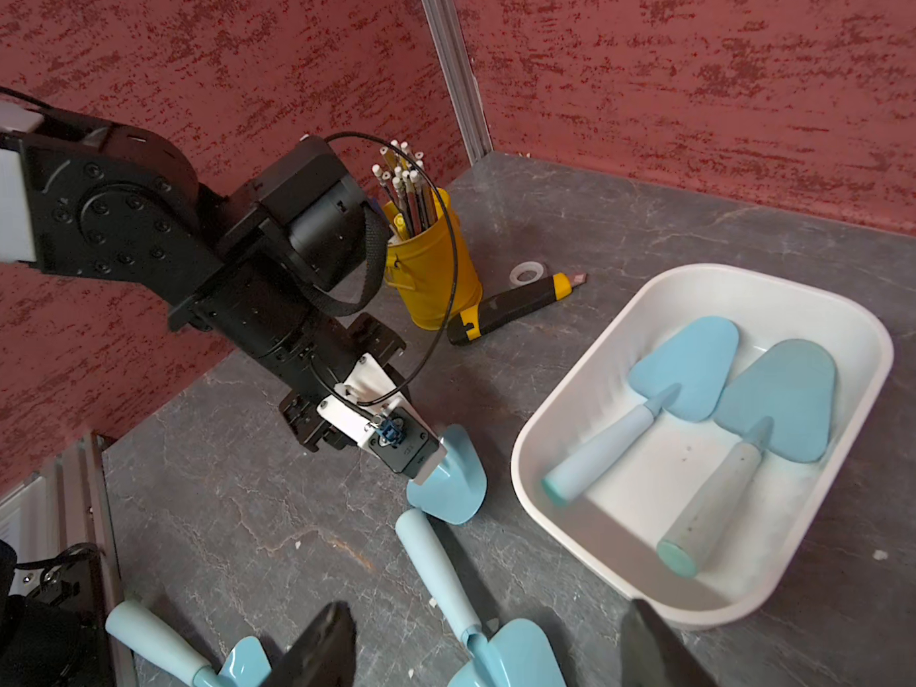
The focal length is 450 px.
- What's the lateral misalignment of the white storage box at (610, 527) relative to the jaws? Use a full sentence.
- Relative to the jaws, the side-to-side position of the white storage box at (610, 527) is 3.6 in right.
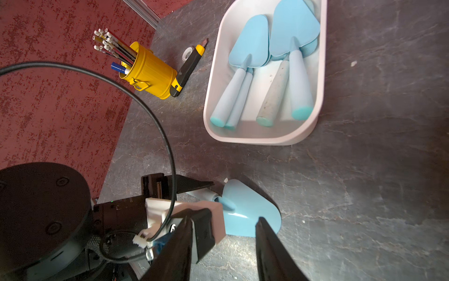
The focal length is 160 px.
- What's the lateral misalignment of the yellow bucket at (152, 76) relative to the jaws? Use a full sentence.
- Relative to the jaws, the side-to-side position of the yellow bucket at (152, 76) is 7.0 in left.
